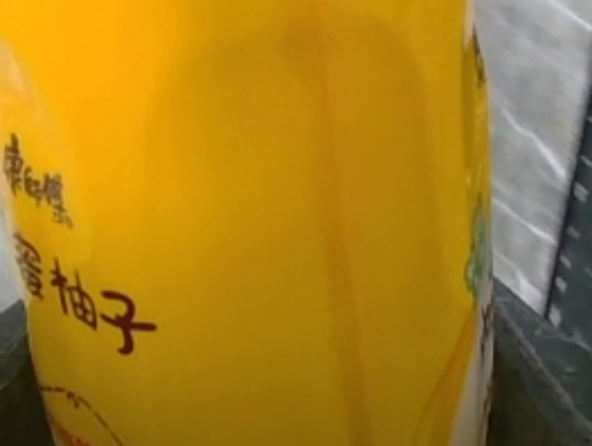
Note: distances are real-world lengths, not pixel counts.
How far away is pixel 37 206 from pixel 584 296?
0.240 metres

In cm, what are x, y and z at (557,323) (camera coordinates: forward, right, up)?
(28.0, 8.4, -3.2)

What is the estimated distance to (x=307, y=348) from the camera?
0.246ft

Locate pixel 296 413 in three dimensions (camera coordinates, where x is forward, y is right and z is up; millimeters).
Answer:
(79, 0, -17)

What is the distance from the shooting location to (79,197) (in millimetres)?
68

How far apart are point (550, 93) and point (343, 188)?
24.2 centimetres

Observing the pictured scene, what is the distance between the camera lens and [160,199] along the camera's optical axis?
0.066m

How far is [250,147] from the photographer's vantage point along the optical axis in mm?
64

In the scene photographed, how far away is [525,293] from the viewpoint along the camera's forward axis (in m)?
0.283

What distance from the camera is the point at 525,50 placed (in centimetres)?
29.4

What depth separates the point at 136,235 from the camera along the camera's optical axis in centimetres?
6.8

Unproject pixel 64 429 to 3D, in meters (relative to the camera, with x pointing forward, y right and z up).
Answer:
(0.091, -0.023, -0.021)

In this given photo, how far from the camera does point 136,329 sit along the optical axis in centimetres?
7.3

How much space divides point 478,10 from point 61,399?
0.795 feet

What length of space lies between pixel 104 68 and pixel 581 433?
0.052m

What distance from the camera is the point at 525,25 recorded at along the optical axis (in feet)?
0.969

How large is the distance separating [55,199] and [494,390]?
0.066 metres

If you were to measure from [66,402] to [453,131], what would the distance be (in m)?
0.045
